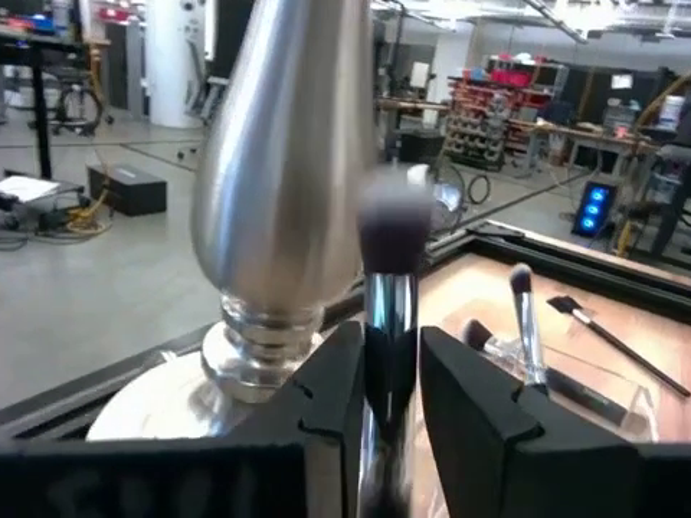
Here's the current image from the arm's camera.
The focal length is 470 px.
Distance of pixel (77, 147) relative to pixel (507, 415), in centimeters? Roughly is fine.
455 centimeters

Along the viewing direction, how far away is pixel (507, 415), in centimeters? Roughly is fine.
6 centimeters

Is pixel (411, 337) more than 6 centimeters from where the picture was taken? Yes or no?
yes

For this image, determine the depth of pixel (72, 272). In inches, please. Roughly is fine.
86 inches

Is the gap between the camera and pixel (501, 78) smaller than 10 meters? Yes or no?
yes

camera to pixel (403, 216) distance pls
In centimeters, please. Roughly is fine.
10 centimeters

